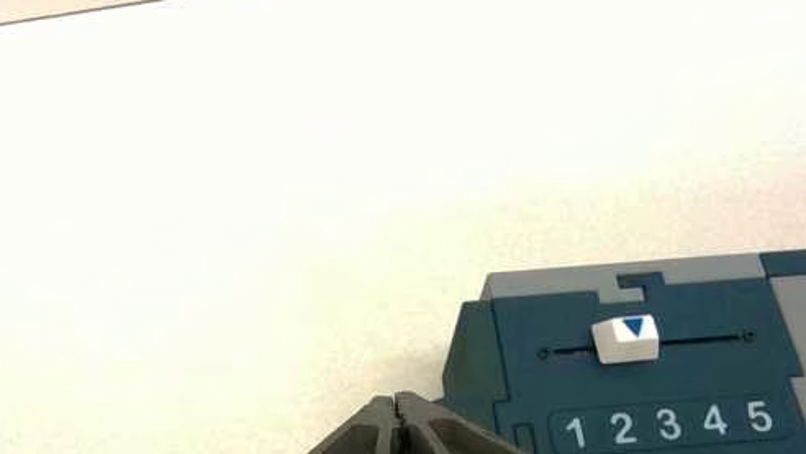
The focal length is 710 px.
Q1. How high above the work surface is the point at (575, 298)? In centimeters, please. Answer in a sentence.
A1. Its height is 8.7 cm.

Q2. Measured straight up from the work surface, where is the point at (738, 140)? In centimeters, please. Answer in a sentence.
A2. Its height is 0.0 cm.

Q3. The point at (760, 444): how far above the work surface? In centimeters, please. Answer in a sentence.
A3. It's 8.7 cm up.

